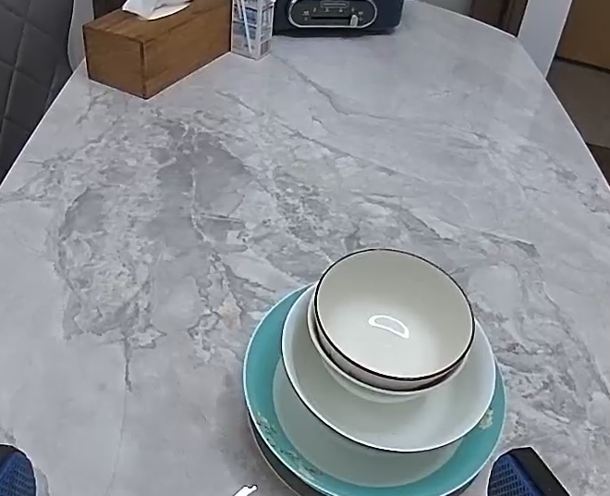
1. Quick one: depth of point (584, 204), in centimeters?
73.2
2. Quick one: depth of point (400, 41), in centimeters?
102.1
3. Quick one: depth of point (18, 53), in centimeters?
97.1
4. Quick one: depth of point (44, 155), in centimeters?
67.2
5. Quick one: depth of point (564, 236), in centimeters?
67.3
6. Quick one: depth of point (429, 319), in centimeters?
41.4
